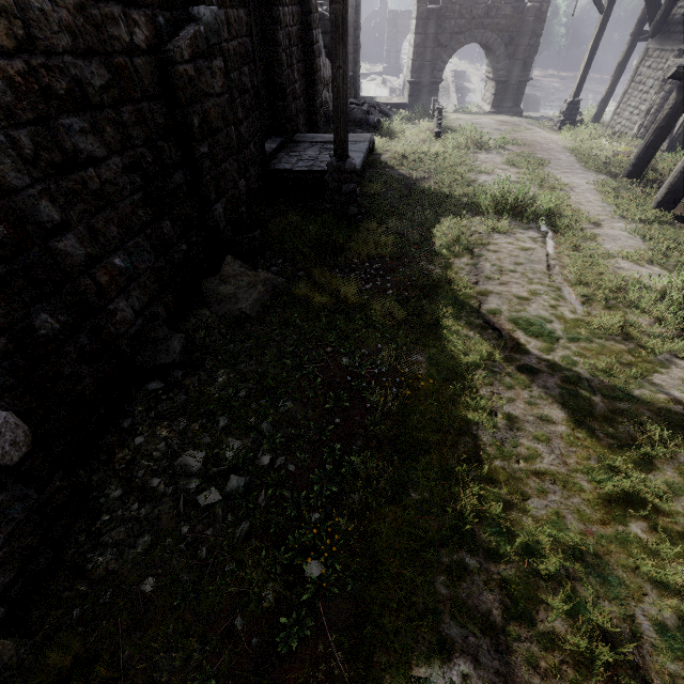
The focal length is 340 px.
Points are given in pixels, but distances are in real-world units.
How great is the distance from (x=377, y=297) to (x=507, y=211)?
414cm

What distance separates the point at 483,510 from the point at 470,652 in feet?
3.23

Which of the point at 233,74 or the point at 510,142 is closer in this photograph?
the point at 233,74

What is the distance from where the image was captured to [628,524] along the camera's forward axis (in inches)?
114

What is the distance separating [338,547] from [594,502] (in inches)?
90.3

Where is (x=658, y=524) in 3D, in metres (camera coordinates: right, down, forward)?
(2.69, 1.55, 2.90)

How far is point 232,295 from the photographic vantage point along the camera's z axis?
537cm

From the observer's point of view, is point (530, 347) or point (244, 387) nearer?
point (244, 387)

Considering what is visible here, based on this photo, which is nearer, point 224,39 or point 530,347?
point 530,347

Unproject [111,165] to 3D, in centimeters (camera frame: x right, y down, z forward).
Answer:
(-247, -190, 366)

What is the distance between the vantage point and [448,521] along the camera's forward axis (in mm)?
2773

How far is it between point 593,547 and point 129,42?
22.0 ft

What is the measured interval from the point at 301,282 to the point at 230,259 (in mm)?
1238

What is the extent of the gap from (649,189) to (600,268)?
5.44m

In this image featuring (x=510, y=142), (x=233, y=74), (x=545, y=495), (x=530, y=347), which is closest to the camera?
(x=545, y=495)

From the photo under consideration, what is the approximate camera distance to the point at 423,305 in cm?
538

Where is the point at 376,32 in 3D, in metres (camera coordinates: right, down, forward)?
(5.28, -47.07, 52.03)

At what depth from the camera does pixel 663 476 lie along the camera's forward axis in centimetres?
320

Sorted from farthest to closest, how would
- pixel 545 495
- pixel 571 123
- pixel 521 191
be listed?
pixel 571 123, pixel 521 191, pixel 545 495

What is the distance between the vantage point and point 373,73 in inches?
1811

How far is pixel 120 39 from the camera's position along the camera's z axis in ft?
12.0

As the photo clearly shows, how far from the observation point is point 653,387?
395cm

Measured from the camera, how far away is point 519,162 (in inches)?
402
